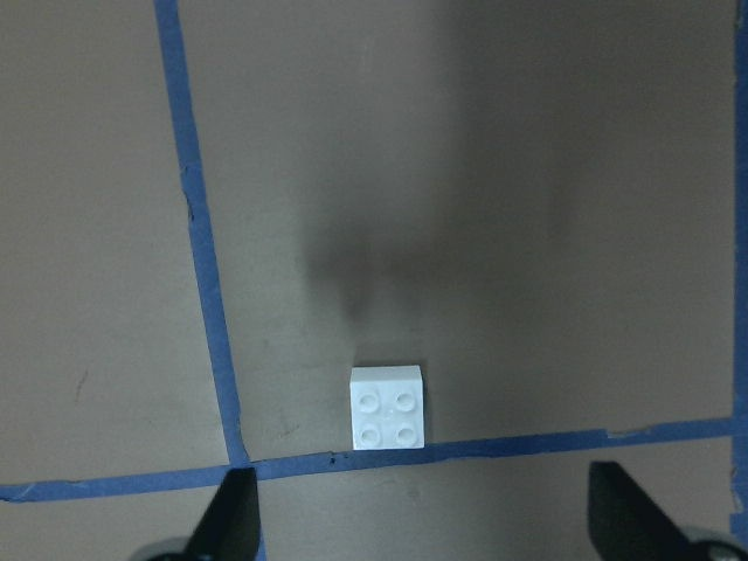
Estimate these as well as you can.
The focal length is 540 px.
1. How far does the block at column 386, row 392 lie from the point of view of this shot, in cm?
21.2 centimeters
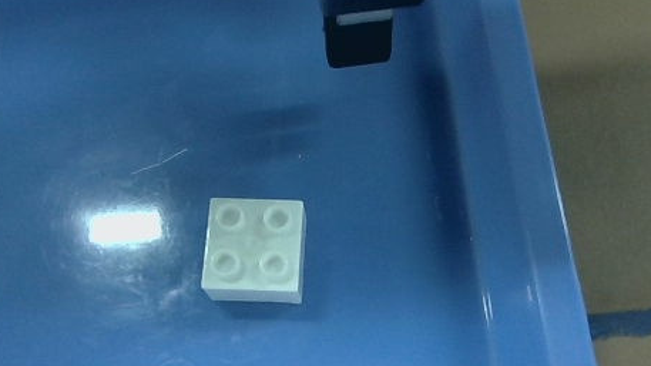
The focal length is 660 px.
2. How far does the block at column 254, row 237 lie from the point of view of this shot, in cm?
22.5 centimeters
